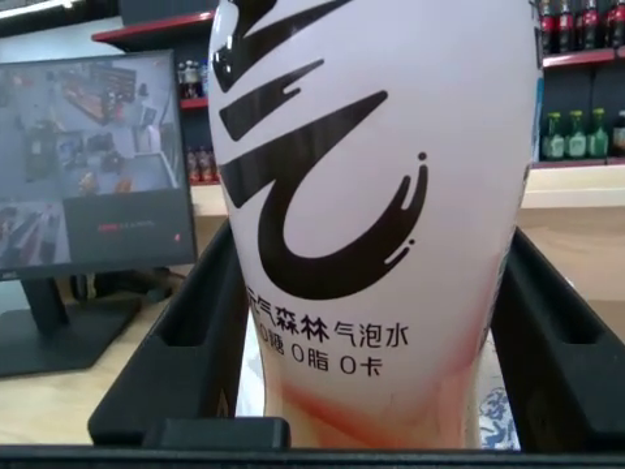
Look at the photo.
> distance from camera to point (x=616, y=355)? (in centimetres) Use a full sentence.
The camera sees point (x=616, y=355) at a depth of 7.5 cm.
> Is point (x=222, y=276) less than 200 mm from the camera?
yes
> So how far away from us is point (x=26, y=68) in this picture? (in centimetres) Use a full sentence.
Along the camera's viewing axis, point (x=26, y=68) is 57.2 cm out.
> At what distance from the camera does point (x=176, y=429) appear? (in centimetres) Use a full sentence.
The depth of point (x=176, y=429) is 6.4 cm.
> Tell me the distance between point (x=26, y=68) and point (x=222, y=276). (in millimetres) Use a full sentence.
The real-world distance between point (x=26, y=68) and point (x=222, y=276) is approximately 631 mm.
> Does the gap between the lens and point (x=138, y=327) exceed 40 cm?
yes
